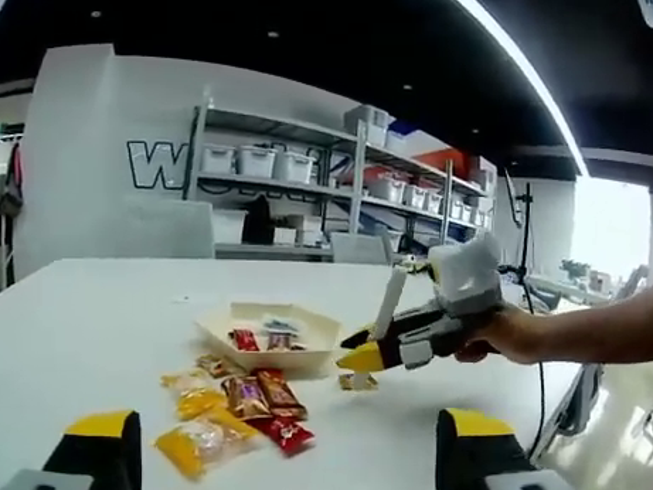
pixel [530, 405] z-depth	29.2 centimetres.
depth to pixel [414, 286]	110.9 centimetres.
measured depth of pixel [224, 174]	222.2 centimetres.
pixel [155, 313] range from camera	46.9 centimetres.
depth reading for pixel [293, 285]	87.1 centimetres.
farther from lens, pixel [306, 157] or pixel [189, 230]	Pixel [306, 157].
